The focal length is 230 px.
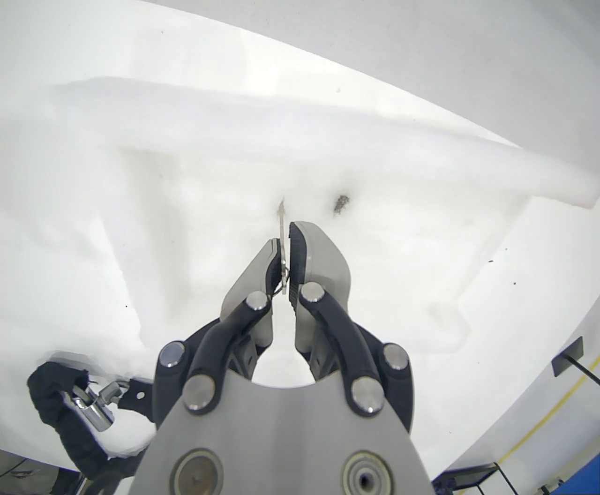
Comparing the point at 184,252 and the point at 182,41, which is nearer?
the point at 182,41

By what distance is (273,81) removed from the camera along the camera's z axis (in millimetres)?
141

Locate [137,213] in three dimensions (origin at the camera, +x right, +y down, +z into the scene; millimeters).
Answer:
(-119, -20, 170)

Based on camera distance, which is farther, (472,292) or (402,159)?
(472,292)

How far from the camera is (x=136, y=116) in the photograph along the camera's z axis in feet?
0.477

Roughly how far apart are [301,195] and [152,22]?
143 millimetres

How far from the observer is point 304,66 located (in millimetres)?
140

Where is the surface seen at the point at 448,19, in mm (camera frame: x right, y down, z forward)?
(108, -151, 135)

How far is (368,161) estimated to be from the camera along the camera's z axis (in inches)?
6.31

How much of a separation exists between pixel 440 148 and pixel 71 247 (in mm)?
301

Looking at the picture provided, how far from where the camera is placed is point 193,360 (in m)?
0.067

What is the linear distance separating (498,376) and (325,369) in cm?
37.9

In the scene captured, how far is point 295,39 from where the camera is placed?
0.446ft

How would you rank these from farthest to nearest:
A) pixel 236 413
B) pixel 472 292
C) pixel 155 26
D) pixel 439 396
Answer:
pixel 439 396 > pixel 472 292 > pixel 155 26 > pixel 236 413

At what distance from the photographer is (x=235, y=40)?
0.133 metres

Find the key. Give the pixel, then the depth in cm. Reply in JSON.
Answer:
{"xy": [281, 224], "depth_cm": 17.1}

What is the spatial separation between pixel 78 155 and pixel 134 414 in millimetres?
295

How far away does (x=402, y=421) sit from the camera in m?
0.055
